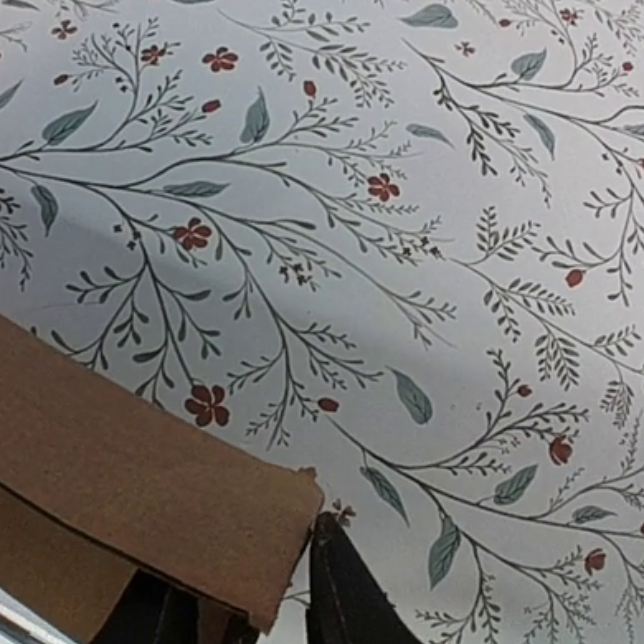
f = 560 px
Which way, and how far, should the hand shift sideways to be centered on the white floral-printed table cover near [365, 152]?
right by 5.8 cm

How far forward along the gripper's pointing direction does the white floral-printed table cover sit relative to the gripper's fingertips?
18.8 cm

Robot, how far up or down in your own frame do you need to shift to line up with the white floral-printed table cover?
up by 2.0 cm

